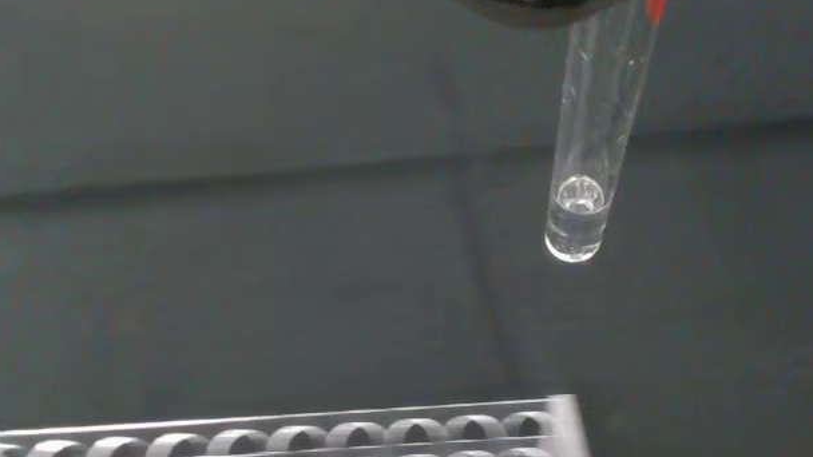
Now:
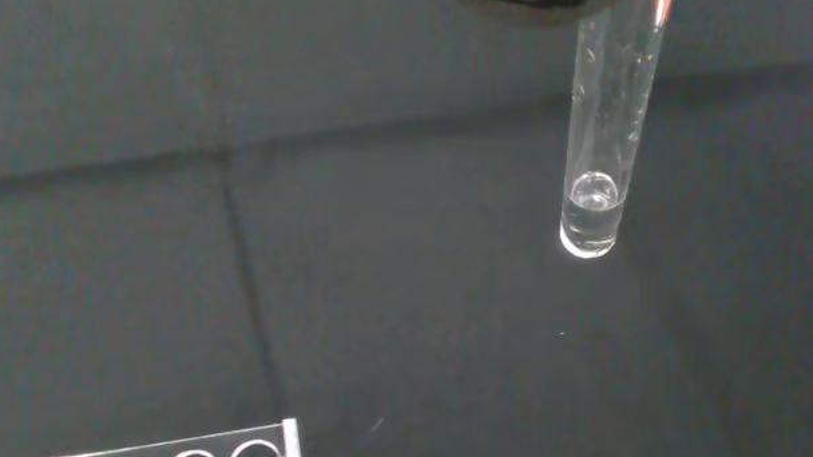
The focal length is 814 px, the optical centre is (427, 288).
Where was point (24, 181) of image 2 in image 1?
[282, 180]
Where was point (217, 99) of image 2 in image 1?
[449, 112]
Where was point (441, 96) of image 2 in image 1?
[664, 110]
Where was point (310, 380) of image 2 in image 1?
[550, 369]
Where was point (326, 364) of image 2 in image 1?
[565, 355]
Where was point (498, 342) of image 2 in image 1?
[737, 344]
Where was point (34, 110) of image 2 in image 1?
[287, 119]
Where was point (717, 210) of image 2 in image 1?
out of view
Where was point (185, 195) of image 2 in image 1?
[424, 196]
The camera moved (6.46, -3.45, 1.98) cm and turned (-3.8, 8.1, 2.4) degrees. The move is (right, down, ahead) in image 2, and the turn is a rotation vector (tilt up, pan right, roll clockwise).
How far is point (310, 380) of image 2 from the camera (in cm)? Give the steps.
Match in image 1: (550, 369)
Lens distortion: small
Without the rotation = (550, 369) rotated by (3.8, -8.1, -2.4) degrees = (436, 311)
Disparity in x = 436 - 310 = 126 px
Pixels from centre = 436 - 427 = 9 px
Depth = (focal length × move right - pixels from centre × move ahead) / disparity = (814 × 6.46 - 9 × 1.98) / 126 = (5258.44 - 17.82) / 126 = 5240.62 / 126 = 41.6 cm
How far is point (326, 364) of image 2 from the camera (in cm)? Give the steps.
Match in image 1: (565, 355)
Lens distortion: small
Without the rotation = (565, 355) rotated by (3.8, -8.1, -2.4) degrees = (450, 297)
Disparity in x = 450 - 326 = 124 px
Pixels from centre = 450 - 427 = 23 px
Depth = (focal length × move right - pixels from centre × move ahead) / disparity = (814 × 6.46 - 23 × 1.98) / 124 = (5258.44 - 45.54) / 124 = 5212.9 / 124 = 42.0 cm
